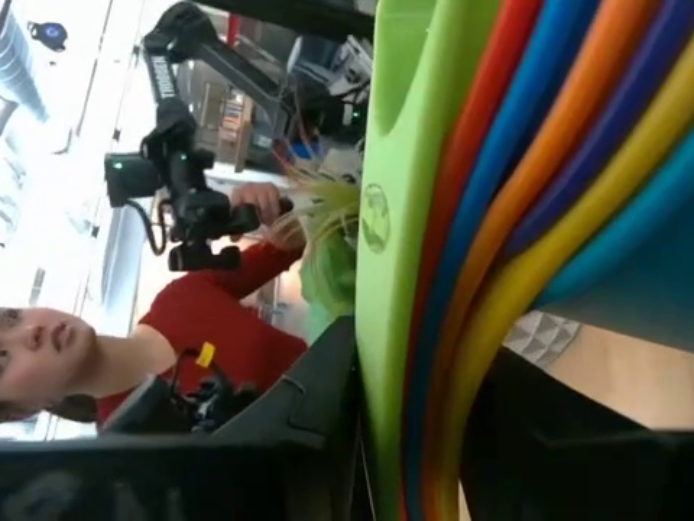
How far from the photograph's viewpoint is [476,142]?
2.09 inches

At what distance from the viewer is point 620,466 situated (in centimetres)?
4.5

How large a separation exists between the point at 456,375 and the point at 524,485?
1.7cm

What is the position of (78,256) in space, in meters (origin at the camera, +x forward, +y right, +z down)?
(3.481, -1.973, -0.027)

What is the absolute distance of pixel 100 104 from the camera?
11.541ft

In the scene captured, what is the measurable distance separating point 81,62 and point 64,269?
1513 millimetres

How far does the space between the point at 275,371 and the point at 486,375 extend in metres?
0.67

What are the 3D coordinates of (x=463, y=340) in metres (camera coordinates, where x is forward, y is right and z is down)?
(0.066, 0.016, 0.011)

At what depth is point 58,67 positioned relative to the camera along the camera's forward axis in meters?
3.37

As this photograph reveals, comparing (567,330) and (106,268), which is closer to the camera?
(567,330)

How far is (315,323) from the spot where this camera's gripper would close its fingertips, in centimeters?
21.4

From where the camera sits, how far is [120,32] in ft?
11.51

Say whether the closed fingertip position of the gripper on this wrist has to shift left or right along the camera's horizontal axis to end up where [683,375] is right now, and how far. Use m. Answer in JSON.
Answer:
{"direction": "right", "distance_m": 0.150}

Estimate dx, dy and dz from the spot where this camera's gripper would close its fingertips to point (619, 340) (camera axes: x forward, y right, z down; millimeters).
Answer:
(152, 142, 27)

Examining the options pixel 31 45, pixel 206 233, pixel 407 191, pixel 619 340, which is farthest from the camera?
pixel 31 45

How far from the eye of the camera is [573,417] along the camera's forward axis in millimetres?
62

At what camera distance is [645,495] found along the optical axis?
0.133 feet

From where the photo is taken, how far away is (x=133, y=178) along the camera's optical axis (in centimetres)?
64.3

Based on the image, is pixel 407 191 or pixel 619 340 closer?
pixel 407 191

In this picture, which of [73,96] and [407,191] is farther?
[73,96]

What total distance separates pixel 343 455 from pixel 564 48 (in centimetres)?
6.0

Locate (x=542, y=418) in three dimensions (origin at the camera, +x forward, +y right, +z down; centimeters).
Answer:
(6.2, 2.6, 2.1)

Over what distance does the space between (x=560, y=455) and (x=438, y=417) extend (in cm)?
2.0

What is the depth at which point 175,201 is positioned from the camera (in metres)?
0.64

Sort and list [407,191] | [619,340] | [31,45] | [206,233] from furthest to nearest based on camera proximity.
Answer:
[31,45]
[206,233]
[619,340]
[407,191]

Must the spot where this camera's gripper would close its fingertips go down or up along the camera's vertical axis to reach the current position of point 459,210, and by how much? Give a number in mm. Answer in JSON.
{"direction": "up", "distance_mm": 24}

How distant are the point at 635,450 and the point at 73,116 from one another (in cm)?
410.1
